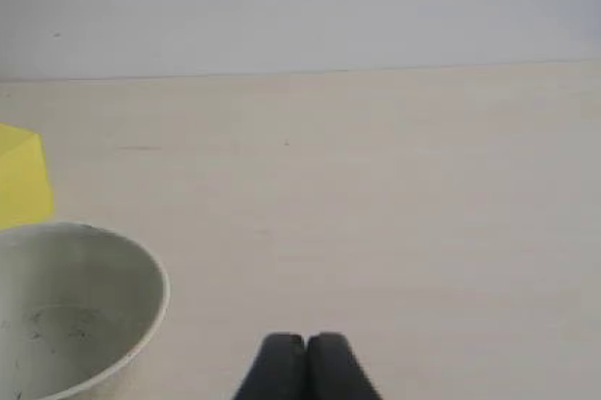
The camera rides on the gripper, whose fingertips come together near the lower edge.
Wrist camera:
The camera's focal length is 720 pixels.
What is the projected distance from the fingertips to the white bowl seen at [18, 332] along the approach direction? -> Estimated 21.9 cm.
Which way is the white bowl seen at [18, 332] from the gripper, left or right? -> Left!
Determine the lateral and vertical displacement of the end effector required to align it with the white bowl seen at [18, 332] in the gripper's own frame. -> It's 14.2 cm to the left and 12.4 cm down in the gripper's frame.
